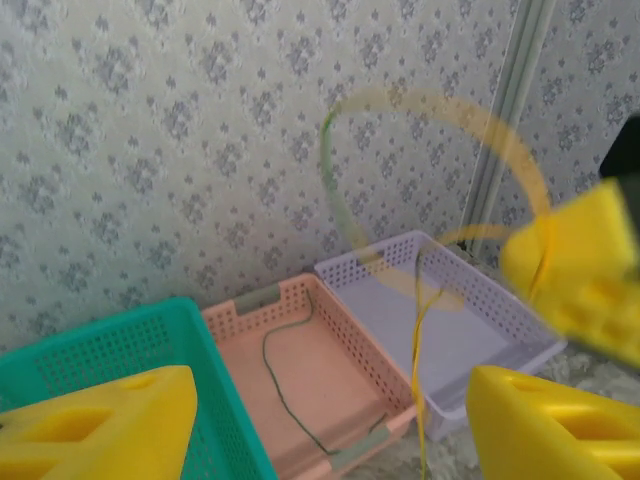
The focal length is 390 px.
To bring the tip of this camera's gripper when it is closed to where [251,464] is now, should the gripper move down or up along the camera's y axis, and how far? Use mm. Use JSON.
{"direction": "down", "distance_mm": 204}

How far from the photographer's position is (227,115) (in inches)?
20.64

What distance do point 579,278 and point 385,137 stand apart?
58.7 cm

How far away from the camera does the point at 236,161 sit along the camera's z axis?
565 mm

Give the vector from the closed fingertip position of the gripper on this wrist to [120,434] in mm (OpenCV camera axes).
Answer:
(-34, -4, -30)

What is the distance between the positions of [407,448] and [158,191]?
1.580 feet

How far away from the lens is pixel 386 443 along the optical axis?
51.4 centimetres

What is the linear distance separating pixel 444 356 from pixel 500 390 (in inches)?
23.89

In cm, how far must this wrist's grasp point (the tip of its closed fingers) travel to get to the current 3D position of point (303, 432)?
49.3

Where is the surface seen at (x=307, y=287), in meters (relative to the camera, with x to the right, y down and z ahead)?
(-0.030, 0.081, 0.682)

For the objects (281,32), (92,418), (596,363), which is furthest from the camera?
(596,363)

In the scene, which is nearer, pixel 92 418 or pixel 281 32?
pixel 92 418

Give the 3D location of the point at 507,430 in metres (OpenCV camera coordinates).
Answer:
(0.035, 0.036, 0.074)

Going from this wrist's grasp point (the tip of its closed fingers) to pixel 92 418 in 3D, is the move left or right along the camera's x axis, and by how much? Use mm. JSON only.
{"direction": "left", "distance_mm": 44}

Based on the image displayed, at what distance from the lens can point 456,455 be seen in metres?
0.514

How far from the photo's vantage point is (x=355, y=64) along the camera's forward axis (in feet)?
1.890

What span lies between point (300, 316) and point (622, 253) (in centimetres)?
61.7

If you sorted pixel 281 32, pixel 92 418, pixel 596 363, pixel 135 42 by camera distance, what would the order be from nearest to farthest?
pixel 92 418, pixel 135 42, pixel 281 32, pixel 596 363

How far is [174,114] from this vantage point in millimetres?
491

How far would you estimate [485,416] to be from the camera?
8.4 cm

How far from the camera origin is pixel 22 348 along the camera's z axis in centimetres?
50.6

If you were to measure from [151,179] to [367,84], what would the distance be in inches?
13.64

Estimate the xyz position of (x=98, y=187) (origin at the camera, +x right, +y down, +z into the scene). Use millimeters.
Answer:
(-286, -67, 492)

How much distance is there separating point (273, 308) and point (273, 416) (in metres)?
0.177

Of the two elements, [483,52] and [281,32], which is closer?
[281,32]

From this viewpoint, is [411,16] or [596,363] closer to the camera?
[411,16]

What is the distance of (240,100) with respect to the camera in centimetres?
52.2
